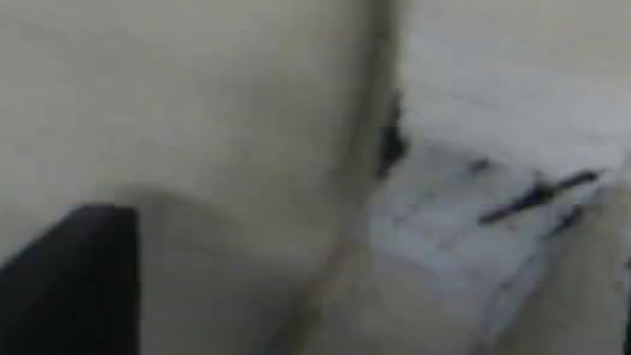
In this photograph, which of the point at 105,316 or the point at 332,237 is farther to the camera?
the point at 332,237

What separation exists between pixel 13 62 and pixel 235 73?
0.026 metres

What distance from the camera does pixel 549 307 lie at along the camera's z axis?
0.440ft

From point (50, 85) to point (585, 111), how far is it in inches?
2.51

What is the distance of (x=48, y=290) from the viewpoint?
0.097 meters

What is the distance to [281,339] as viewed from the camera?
136 mm

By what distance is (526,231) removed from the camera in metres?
0.130

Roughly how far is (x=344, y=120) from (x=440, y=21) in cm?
1.7

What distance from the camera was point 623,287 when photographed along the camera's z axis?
133 mm

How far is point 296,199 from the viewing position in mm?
132

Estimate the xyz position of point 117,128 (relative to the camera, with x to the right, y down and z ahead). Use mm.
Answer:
(-24, -6, 131)

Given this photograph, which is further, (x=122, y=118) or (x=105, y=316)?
(x=122, y=118)

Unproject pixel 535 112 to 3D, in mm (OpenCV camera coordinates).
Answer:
(26, -8, 127)

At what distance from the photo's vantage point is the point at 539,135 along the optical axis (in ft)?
0.417

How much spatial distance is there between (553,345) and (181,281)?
46mm

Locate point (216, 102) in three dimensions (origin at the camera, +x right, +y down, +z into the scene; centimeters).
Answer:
(-1.2, -0.9, 13.0)

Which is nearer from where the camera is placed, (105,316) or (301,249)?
(105,316)

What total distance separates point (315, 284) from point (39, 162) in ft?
0.120

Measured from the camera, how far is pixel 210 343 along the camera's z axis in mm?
137

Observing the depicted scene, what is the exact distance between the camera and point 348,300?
13.3 centimetres

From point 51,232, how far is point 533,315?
6.0 centimetres
